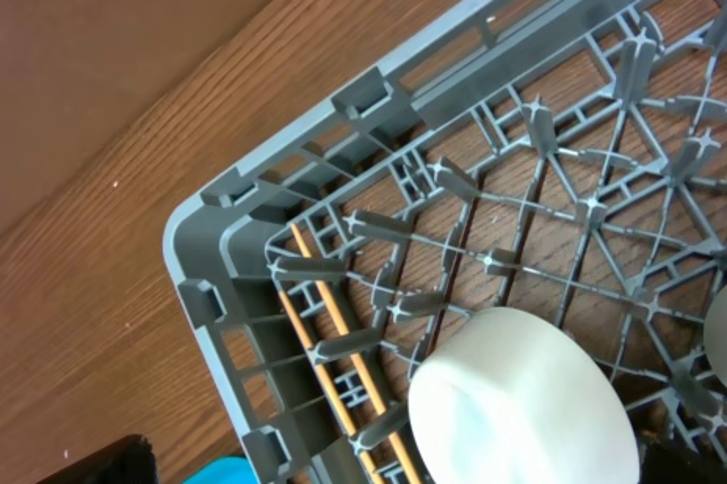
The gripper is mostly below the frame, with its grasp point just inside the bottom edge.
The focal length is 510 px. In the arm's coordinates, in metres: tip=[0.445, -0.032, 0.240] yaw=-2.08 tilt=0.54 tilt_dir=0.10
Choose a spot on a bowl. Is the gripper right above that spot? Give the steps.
Bowl: at (528, 422)
Where the gripper would land: (496, 361)
Offset right in the picture ≈ 0.014 m
Offset up in the picture ≈ -0.022 m
Picture right, in the arm's axes = (cos(yaw), sin(yaw)) = (cos(-2.08), sin(-2.08)) = (-0.487, -0.873)
Picture up, in the arm's axes = (-sin(yaw), cos(yaw)) = (0.873, -0.487)
Move = offset right × picture right + offset up × picture up = 0.014 × (-0.487, -0.873) + (-0.022) × (0.873, -0.487) = (-0.026, -0.002) m
New position = tip + move = (0.445, -0.032) + (-0.026, -0.002) = (0.419, -0.034) m
Length of the move = √((-0.026)² + (-0.002)²) = 0.026 m
Lined up (within 0.02 m)? 0.026 ≥ 0.02, so no
